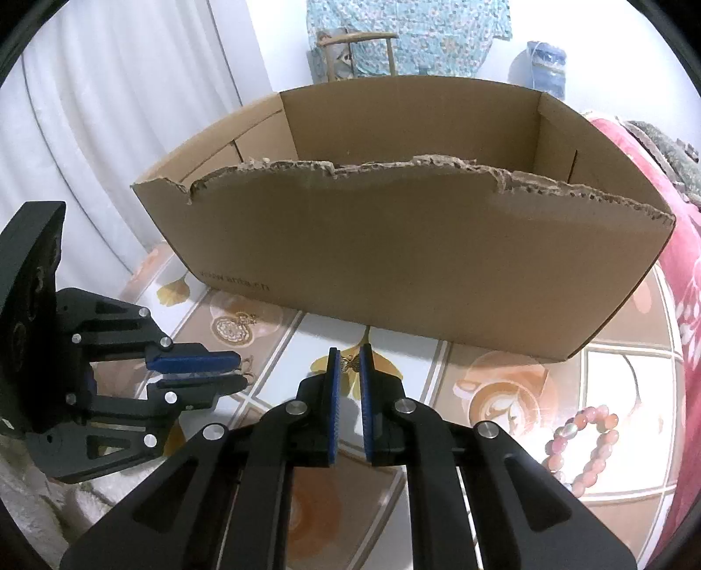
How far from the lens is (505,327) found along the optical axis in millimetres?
127

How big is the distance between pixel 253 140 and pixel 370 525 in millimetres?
342

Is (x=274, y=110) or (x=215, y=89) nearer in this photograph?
(x=274, y=110)

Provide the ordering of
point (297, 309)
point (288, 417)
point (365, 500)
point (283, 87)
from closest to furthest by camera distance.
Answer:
point (288, 417) → point (365, 500) → point (297, 309) → point (283, 87)

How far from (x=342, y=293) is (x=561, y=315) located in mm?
119

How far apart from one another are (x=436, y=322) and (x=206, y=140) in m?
0.242

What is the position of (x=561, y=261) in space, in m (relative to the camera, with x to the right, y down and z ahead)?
(0.083, -0.012, 0.081)

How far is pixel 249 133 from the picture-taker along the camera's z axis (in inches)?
9.49

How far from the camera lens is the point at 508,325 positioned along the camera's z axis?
125mm

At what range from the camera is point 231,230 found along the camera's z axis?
0.450 feet

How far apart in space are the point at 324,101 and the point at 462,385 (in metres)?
0.319

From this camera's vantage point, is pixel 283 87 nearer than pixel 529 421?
No

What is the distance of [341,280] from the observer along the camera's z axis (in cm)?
14.2

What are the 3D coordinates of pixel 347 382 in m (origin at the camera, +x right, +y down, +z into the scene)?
(-0.001, 0.052, 0.155)

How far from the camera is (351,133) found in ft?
0.944

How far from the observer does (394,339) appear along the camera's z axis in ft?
0.549

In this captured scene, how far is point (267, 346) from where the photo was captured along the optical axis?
0.179m

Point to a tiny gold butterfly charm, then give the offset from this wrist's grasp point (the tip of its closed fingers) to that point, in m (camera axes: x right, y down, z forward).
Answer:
(350, 362), offset (0.000, 0.005, 0.033)
